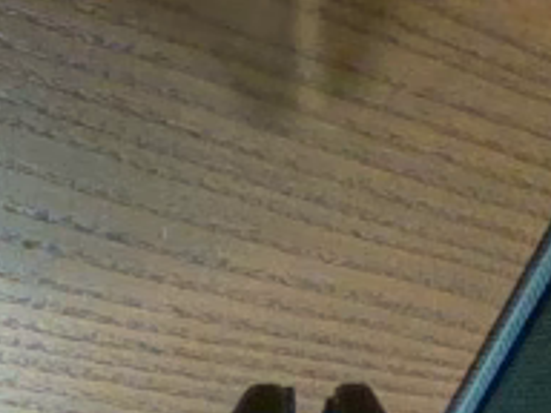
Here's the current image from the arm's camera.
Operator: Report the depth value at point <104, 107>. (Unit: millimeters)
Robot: about 108 mm
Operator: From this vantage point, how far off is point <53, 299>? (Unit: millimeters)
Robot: about 121 mm
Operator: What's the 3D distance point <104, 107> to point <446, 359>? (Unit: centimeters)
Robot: about 7.5 cm
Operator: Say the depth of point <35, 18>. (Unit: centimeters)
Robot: about 9.9 cm
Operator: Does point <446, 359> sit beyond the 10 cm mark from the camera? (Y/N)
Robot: Y
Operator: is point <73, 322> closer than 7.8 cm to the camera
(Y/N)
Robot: N
